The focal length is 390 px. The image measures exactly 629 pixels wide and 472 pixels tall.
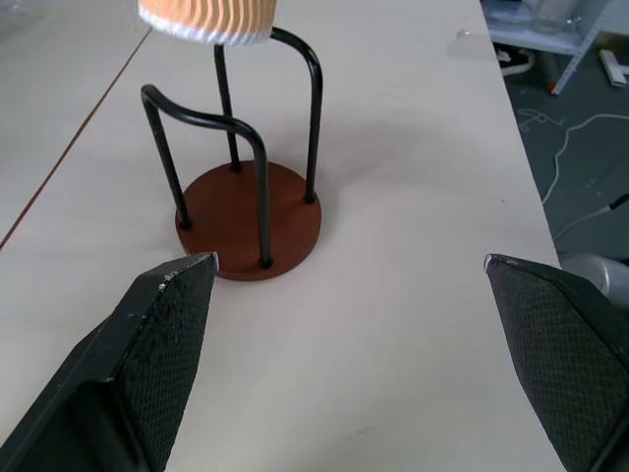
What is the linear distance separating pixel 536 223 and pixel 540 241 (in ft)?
0.059

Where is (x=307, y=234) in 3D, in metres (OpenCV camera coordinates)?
(-0.005, -0.002, 0.276)

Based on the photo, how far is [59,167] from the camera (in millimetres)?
303

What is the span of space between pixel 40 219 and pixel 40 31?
0.856 ft

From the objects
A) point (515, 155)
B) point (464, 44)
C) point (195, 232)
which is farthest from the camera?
point (464, 44)

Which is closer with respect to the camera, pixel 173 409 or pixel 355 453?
pixel 173 409

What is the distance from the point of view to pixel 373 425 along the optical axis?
208 millimetres

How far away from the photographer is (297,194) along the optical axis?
0.967ft

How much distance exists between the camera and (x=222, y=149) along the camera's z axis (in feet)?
1.066

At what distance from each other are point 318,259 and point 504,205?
0.163 meters

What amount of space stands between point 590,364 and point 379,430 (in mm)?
164

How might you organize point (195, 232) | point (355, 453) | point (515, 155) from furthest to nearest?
point (515, 155), point (195, 232), point (355, 453)

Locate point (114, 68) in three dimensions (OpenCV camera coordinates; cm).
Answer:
(-19.9, -16.8, 38.1)

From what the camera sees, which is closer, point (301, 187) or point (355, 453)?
point (355, 453)

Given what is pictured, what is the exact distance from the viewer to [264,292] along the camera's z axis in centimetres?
25.6

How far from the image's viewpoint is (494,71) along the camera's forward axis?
1.414 ft

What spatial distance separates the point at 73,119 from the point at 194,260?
0.322 metres

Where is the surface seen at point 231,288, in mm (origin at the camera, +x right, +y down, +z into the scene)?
(-55, 34, 256)

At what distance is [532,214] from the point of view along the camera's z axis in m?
0.312

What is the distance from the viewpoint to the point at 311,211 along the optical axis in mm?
287

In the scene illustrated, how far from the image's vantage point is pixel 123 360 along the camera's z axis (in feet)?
0.189

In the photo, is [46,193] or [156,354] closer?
[156,354]
